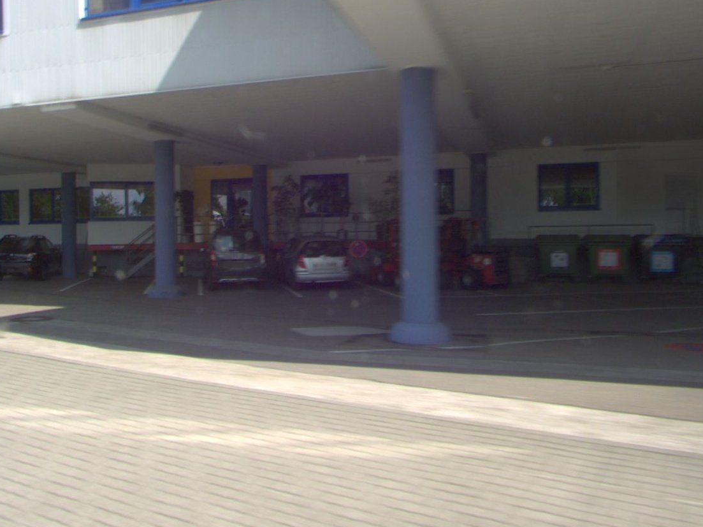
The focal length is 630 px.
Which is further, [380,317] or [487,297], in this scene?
[487,297]

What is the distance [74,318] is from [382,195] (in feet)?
45.1

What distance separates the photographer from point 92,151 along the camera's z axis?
20496 mm

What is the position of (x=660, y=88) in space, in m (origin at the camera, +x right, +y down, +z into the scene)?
(6.25, -3.42, 12.99)

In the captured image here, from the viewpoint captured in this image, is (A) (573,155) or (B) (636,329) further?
(A) (573,155)

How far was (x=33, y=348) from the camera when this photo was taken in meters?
8.50

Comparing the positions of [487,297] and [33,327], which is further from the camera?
[487,297]

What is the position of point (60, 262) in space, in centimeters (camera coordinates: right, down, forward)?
(-1212, -1, 2538)

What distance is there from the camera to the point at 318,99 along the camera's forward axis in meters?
13.3

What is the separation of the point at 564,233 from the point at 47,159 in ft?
61.2

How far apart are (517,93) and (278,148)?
9.47 meters

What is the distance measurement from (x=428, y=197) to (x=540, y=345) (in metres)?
2.76

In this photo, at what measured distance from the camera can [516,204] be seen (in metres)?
22.4

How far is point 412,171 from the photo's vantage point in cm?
992

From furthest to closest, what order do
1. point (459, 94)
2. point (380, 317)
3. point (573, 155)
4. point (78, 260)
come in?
1. point (78, 260)
2. point (573, 155)
3. point (380, 317)
4. point (459, 94)

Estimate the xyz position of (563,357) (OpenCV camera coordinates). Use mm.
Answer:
(2803, 1187, 8576)

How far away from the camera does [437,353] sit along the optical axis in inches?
358

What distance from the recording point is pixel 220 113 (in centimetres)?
1456

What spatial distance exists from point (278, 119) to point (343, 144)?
15.4ft

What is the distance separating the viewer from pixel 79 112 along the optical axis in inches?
518

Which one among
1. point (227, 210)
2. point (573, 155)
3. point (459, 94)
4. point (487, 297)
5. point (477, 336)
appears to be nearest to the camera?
point (477, 336)

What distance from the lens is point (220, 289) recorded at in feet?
63.7

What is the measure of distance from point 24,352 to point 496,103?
35.1ft
